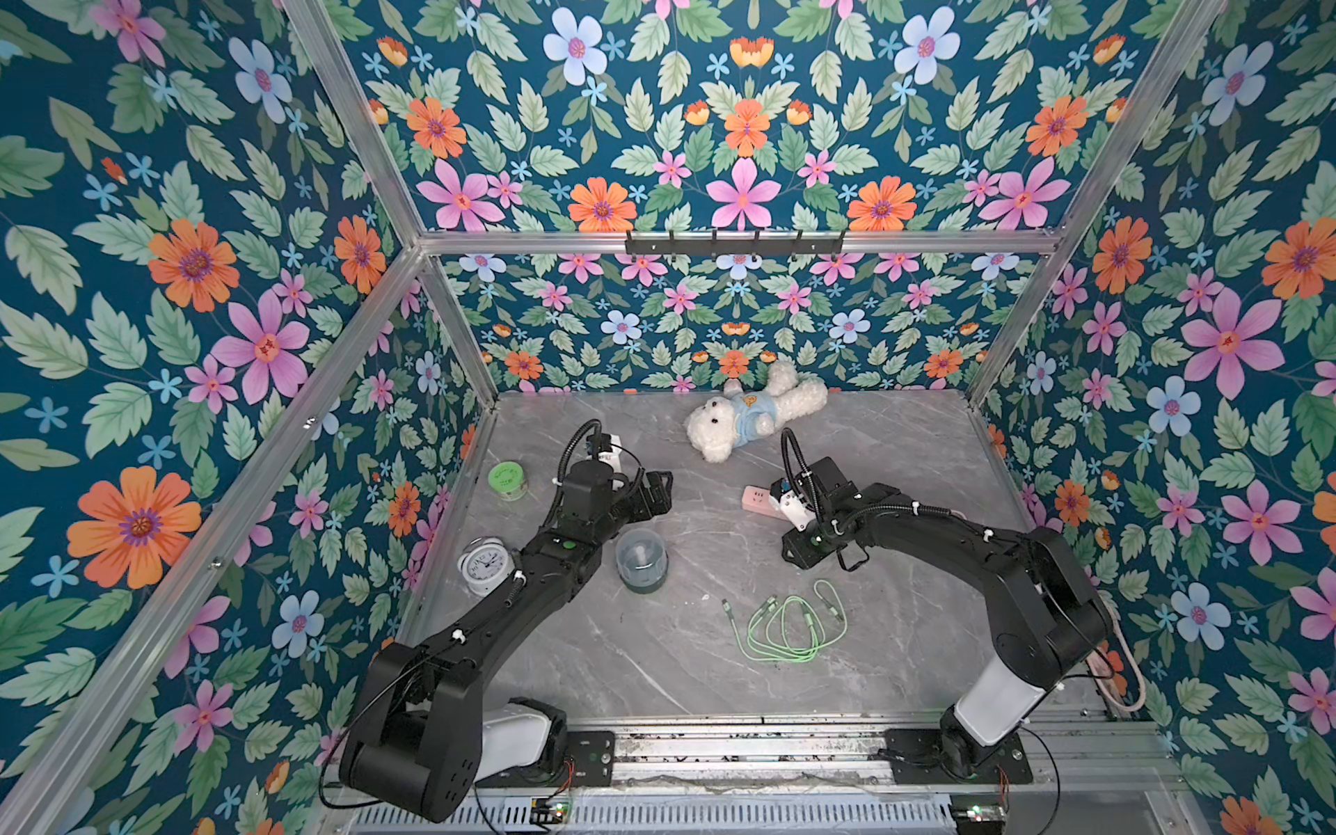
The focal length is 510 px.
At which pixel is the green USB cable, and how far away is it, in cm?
(789, 630), 87.7 cm
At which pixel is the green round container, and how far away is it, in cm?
(506, 478), 102.0 cm
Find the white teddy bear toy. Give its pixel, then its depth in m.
(716, 425), 1.062 m
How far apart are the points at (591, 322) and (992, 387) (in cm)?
94.7
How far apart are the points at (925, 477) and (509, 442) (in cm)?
90.9
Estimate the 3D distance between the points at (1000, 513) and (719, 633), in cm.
62.0
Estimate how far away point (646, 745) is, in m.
0.77
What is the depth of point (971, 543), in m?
0.53
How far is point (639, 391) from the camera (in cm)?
125.6
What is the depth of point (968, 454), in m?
1.12
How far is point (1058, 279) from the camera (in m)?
0.99
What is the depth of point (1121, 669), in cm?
85.0
